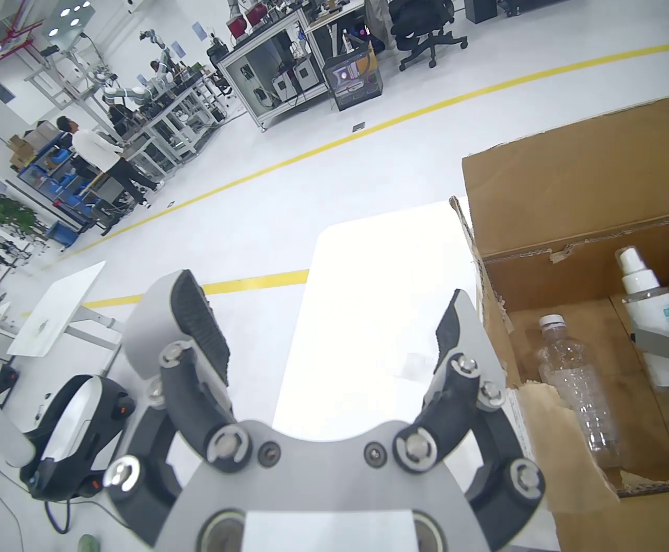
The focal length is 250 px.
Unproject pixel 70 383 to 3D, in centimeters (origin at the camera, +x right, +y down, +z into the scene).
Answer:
(-163.2, 67.4, 147.3)

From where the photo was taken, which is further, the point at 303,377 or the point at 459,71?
the point at 459,71

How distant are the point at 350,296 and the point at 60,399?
2016mm

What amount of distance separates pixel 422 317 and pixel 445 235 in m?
0.192

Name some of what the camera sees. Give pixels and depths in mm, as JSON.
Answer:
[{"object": "black office chair", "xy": [427, 26], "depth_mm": 2105}]

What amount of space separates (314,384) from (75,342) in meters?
3.278

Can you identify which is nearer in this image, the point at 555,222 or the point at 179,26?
the point at 555,222

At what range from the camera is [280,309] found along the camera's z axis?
1454 millimetres

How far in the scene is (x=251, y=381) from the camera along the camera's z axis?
4.194 feet

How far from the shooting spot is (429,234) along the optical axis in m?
0.544

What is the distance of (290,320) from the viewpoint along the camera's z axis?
4.521 ft

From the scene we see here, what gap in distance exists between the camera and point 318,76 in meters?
2.692

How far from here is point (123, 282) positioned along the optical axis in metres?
2.683

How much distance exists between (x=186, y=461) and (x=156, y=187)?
434.4 cm

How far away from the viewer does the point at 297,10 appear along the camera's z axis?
2232mm

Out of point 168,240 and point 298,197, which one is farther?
point 168,240

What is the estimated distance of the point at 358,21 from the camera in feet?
8.176

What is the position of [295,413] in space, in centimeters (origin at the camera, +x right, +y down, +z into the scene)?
(-5.7, 25.4, 46.4)
